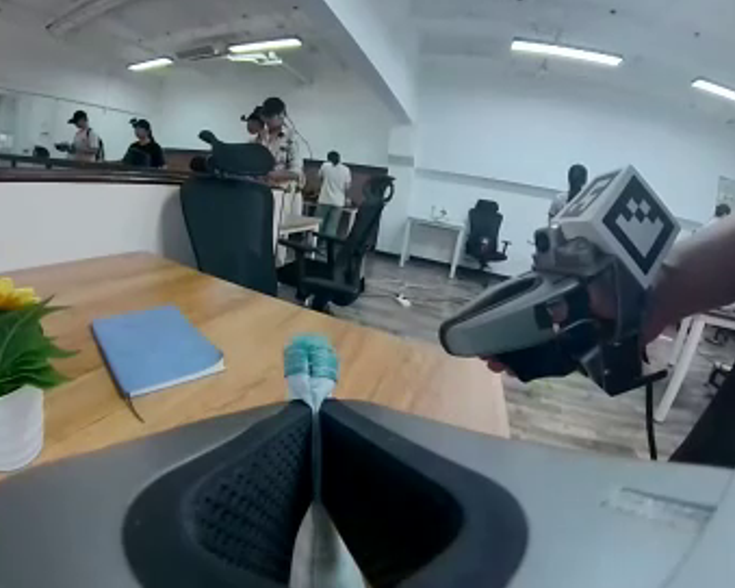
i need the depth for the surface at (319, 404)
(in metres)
0.108 metres.

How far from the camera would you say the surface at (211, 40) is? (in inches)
146.1 inches.

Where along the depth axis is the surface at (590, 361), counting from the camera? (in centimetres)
23.4 centimetres.

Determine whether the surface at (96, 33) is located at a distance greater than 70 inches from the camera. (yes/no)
Yes.

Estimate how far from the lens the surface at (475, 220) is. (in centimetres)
447.4 centimetres.

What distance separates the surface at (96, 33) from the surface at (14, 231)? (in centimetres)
635.3 centimetres.

